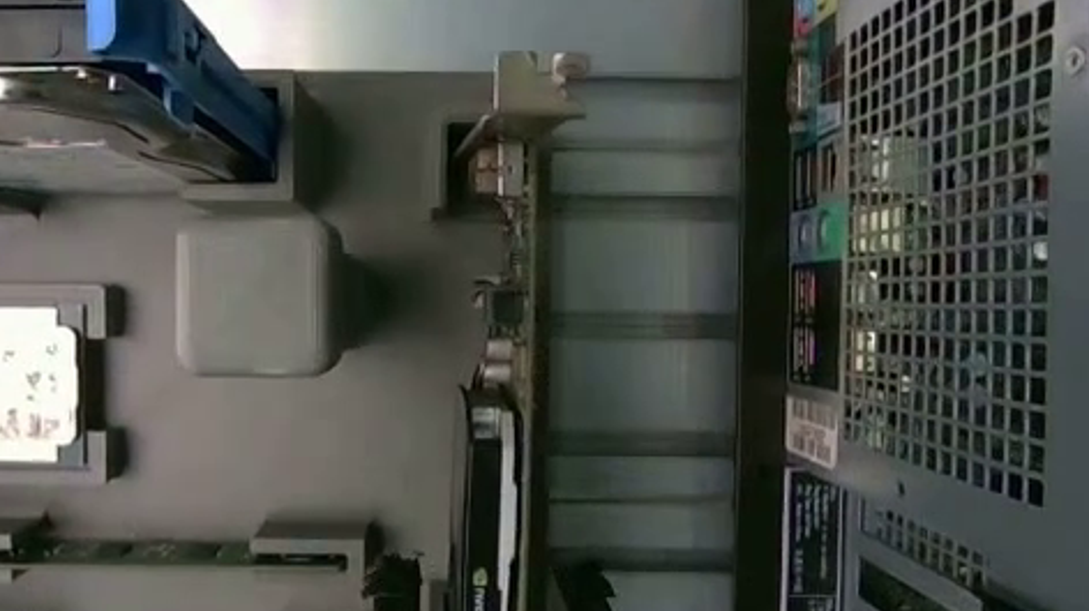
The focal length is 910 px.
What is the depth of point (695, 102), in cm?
30.3
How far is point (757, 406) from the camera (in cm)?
28.9
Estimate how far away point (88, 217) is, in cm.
30.2
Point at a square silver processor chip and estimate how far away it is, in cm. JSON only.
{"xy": [10, 372], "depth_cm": 28.9}
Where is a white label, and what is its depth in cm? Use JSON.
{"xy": [810, 418], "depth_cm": 26.9}
